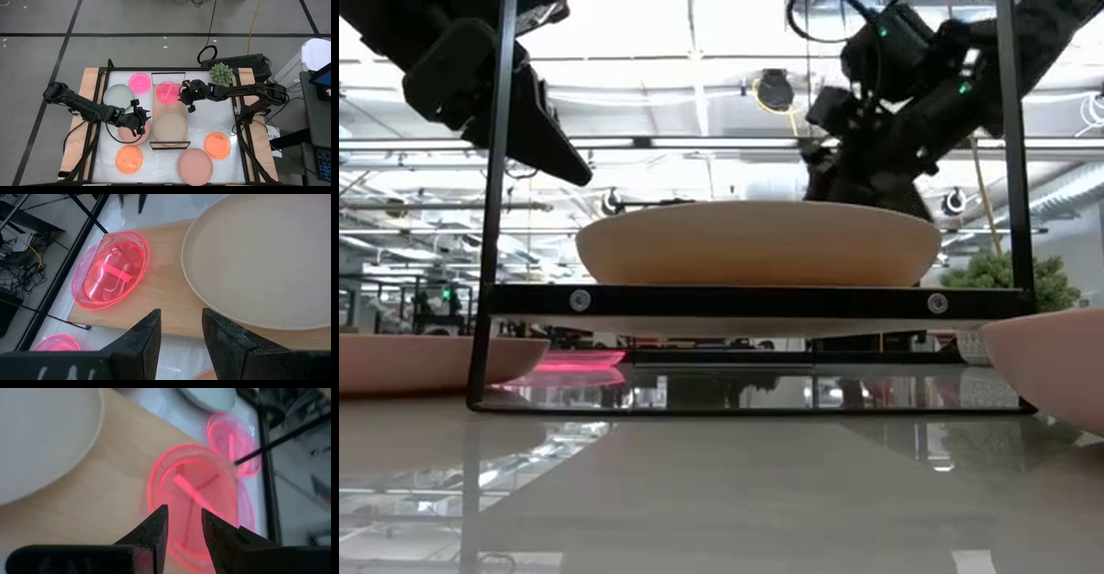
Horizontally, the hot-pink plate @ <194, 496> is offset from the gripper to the right.
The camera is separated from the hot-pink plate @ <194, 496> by twenty centimetres.
